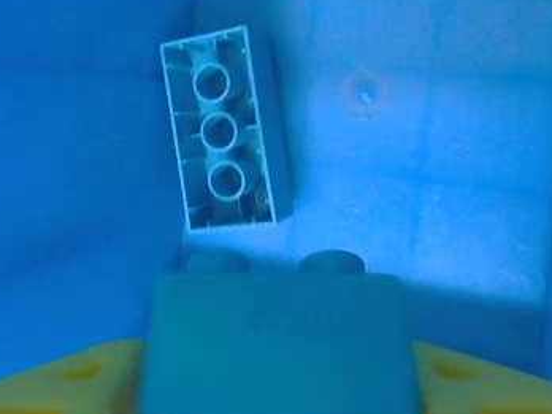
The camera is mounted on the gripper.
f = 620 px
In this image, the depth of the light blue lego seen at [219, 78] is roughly 20.7 centimeters.
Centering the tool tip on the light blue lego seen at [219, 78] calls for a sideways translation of 1.4 centimeters to the left.
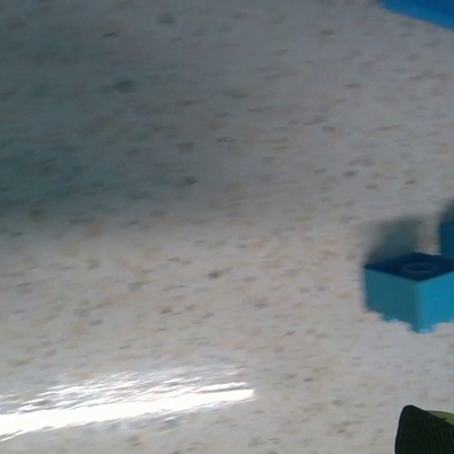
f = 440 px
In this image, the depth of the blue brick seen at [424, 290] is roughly 16.3 centimeters.
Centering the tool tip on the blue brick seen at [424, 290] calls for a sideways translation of 8.8 centimeters to the right.
